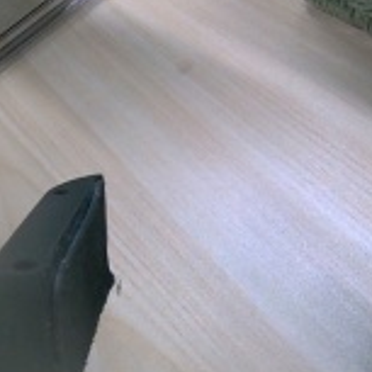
Q1. how far away is point [319, 166] from the camera in this shot
Measure in mm. A rough figure will do. Number only.
A1. 161

Q2. Hey, which is nearer the camera, point [56, 324] or point [110, 310]?
A2. point [56, 324]

Q3. What's the depth of the table at [234, 132] in this frame in mm? A rough figure will do. Number only.
A3. 179

Q4. How far is point [319, 166] away from the table at [234, 132] in mm? A rough figure will do. Number only.
A4. 33

Q5. What's the spatial distance between point [222, 105] and point [47, 268] in mm? A rough figure will do. Number only.
A5. 127

